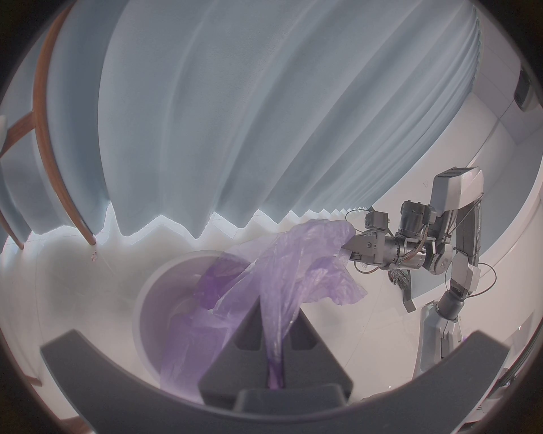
Quick one: depth of point <323, 309>? (Unit: cm) No need to be exact.

~56 centimetres

Where along the depth axis is point <170, 102>, counting from the camera? (Unit: cm) No need to be exact.

~18 centimetres

Along the viewing direction, how far away is point <366, 101>? (Unit: cm) No need to be exact.

~32 centimetres

From the camera, how far is point <360, 198>? (Unit: cm) No need to be exact.

~126 centimetres

How much is the distance from point <300, 191> to point <395, 281>? (Unit: cm) No need to be exact.

~135 centimetres

Can you tell how far point <300, 191> is from the camera? (Unit: cm) No need to be exact.

~54 centimetres

